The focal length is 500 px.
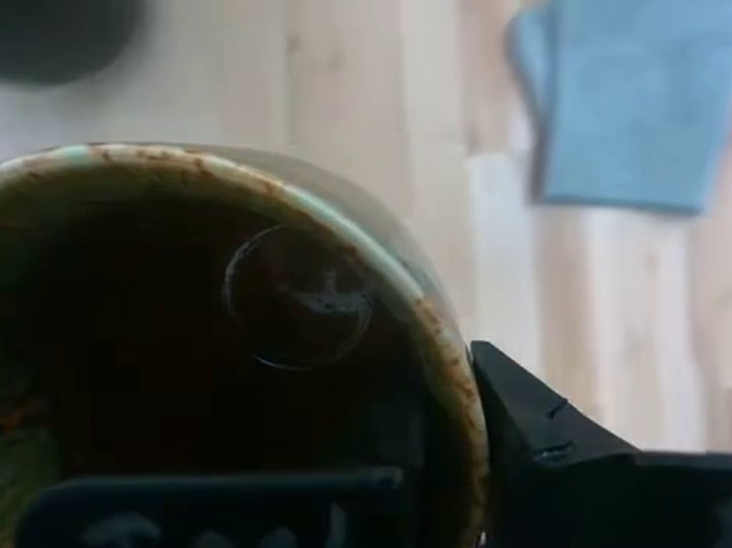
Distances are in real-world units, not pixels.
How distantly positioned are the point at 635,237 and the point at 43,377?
36.6 centimetres

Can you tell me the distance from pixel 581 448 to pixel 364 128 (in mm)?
344

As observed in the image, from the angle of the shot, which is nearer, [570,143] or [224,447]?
[224,447]

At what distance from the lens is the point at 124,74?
1.302 ft

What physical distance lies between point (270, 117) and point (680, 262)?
1.059ft

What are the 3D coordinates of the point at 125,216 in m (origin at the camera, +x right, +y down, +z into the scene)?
(-0.051, -0.012, 0.108)

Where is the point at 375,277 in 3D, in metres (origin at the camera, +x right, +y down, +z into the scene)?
(0.001, 0.001, 0.070)

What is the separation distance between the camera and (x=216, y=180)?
69mm

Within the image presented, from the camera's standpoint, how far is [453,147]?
14.55 inches

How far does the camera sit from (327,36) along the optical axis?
1.236 feet

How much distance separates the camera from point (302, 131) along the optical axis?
0.38 m

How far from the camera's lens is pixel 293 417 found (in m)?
0.17

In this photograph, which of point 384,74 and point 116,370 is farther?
point 384,74

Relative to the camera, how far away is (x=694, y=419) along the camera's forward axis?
355 millimetres

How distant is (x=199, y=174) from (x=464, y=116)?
33.0 cm

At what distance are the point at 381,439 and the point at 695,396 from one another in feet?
1.25

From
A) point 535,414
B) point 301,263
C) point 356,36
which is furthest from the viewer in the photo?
point 356,36

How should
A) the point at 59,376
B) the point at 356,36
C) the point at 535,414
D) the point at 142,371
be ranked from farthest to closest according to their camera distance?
the point at 356,36 → the point at 142,371 → the point at 59,376 → the point at 535,414

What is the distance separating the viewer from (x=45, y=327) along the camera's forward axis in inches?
4.26

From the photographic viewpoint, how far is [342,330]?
18.2 centimetres

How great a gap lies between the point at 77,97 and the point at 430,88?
27.8 centimetres

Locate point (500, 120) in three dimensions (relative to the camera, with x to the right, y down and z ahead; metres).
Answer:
(0.099, -0.113, 0.364)
